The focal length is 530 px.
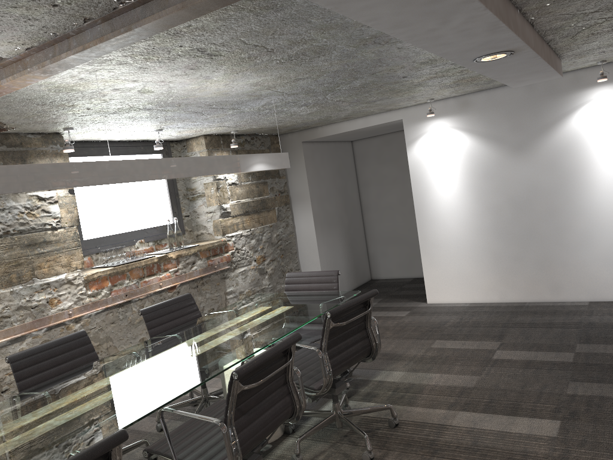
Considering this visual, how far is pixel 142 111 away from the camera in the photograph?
11.9 ft

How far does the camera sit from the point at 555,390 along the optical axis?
10.8 feet

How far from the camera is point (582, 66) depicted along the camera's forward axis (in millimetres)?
4653

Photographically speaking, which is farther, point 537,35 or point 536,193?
point 536,193

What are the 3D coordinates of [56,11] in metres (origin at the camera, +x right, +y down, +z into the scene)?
(-0.80, -0.70, 1.70)

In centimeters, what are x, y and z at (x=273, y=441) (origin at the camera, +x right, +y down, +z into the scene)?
(-20, 126, 318)

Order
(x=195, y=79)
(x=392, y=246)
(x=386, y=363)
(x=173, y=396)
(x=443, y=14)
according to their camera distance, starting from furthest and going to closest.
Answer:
(x=392, y=246) > (x=386, y=363) > (x=195, y=79) > (x=173, y=396) > (x=443, y=14)

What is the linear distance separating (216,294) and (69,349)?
2.28m

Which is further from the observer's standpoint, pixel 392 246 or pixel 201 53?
pixel 392 246

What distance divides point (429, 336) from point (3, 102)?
3680 mm

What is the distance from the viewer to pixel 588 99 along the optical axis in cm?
479

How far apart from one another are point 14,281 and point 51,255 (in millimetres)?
325

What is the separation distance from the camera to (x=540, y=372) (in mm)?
3596

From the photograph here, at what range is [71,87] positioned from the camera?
2.69 metres

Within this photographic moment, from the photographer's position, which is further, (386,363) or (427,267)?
(427,267)

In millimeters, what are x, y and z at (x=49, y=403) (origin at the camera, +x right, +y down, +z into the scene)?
(-1128, 762, 2335)

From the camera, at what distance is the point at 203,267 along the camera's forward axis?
5.13m

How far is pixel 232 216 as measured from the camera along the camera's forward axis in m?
5.60

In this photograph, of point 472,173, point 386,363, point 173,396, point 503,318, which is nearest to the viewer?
point 173,396

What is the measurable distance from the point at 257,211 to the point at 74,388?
12.0 feet

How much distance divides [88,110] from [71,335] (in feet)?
4.51

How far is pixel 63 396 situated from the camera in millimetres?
2394

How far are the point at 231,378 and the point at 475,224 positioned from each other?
4.05 meters
